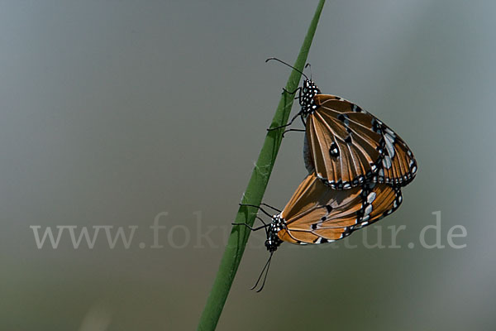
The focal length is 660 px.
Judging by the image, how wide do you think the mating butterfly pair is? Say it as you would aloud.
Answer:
Four centimetres.
